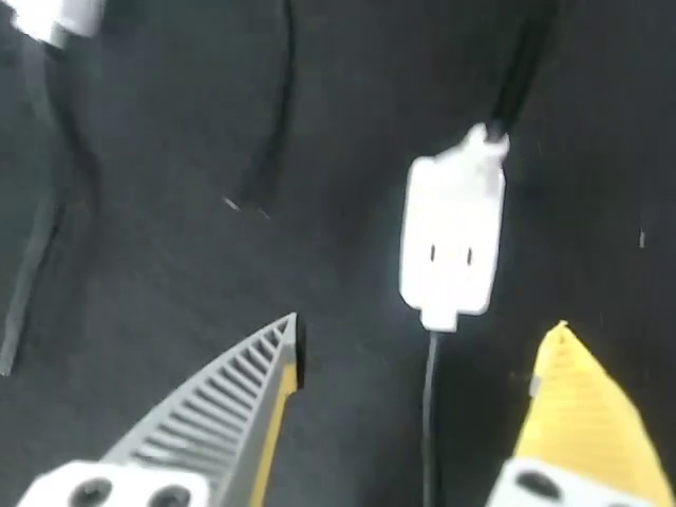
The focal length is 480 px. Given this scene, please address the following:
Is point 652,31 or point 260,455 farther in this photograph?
point 652,31

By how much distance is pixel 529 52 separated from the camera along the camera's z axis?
0.165m

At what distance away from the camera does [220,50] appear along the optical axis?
173mm

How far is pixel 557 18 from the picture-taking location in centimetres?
16.4

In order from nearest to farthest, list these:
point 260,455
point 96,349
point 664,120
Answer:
point 260,455 → point 664,120 → point 96,349

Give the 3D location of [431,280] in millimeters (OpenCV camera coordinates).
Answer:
(34, 11, 156)

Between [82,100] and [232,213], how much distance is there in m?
0.070

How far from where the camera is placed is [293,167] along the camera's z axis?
0.569 feet

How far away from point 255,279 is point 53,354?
0.275 feet

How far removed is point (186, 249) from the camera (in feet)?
0.585

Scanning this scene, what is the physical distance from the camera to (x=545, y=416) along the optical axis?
9.1 cm

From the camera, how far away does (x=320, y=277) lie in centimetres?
17.5

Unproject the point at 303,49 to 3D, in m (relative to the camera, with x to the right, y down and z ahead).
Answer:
(-0.008, -0.071, 0.171)

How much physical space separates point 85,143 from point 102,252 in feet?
0.135

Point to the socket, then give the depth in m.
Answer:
(454,248), 0.148 m

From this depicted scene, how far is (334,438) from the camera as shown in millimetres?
178

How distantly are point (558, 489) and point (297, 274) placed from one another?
0.387 ft
